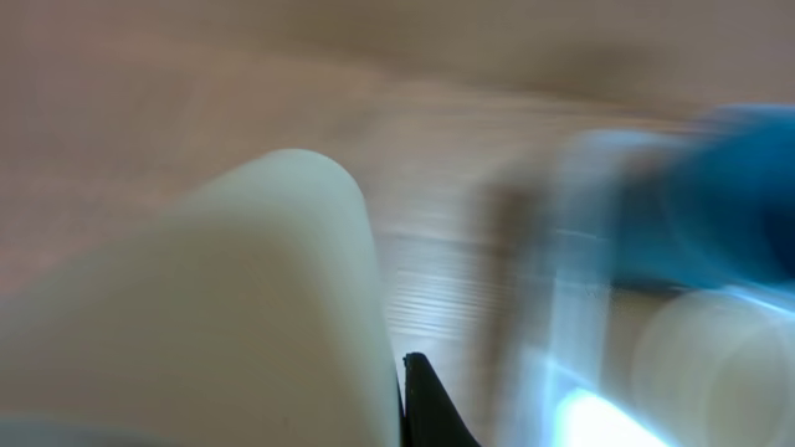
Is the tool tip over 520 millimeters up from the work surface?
no

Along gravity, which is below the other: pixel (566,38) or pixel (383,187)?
pixel (383,187)

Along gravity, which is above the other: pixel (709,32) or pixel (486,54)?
pixel (709,32)

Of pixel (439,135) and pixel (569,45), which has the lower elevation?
pixel (439,135)

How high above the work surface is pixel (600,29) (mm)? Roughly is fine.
82

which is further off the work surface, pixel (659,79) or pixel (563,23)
pixel (563,23)

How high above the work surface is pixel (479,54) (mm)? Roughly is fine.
30

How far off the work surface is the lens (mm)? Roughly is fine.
359

